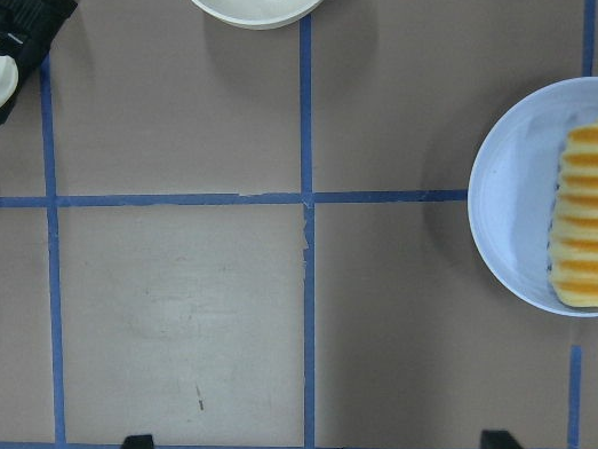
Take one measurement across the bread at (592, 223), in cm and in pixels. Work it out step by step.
Real span: about 15.1 cm
Edge pixels: (592, 124), (592, 307)
Apparent span = 307 - 124 = 183 px
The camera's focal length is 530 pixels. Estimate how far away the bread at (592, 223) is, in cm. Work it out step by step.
Depth = focal length * real span / apparent span = 530 * 15.1 / 183 = 43.7 cm
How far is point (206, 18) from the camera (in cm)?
47.5
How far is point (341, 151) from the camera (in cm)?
47.7
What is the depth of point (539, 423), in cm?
48.6
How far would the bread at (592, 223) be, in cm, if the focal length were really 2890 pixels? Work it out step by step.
Depth = focal length * real span / apparent span = 2890 * 15.1 / 183 = 238.5 cm
